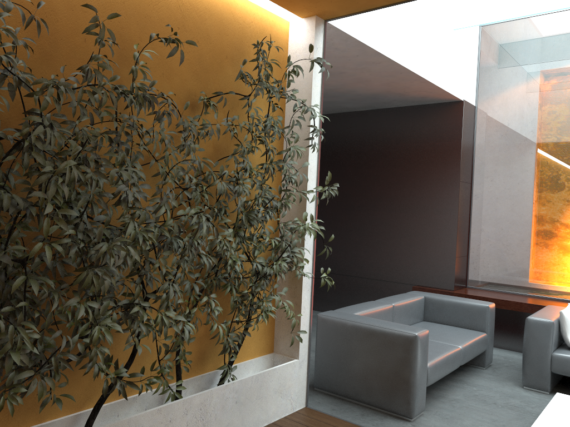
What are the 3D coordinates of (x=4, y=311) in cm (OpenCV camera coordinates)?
(-107, 37, 188)

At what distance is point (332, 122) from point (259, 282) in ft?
15.1

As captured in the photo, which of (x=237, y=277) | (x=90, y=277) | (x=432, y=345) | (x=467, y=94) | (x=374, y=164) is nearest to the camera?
(x=90, y=277)

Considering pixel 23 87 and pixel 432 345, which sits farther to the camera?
pixel 432 345

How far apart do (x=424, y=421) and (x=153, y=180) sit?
2.64 m

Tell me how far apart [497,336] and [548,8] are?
3.69 m

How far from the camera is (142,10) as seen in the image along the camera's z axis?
9.28ft

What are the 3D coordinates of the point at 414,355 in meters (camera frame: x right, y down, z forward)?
(0.96, 1.05, 3.65)

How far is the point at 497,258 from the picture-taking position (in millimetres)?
6347

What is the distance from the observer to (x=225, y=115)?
3372 mm

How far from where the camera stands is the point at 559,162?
5.93 m

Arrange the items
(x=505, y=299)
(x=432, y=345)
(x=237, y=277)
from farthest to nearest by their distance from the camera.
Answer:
(x=505, y=299)
(x=432, y=345)
(x=237, y=277)

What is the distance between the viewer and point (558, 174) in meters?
5.93

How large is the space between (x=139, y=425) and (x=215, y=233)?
1.10 m

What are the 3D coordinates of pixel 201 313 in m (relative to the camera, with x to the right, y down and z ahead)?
(-0.56, 0.67, 3.28)

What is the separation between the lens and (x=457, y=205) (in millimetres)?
6196

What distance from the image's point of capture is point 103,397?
2.59 m

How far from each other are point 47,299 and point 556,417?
343 cm

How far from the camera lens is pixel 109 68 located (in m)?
2.27

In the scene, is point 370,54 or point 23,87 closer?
point 23,87

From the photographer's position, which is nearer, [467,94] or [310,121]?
[310,121]

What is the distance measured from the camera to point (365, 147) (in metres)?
7.04

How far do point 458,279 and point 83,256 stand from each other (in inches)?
208
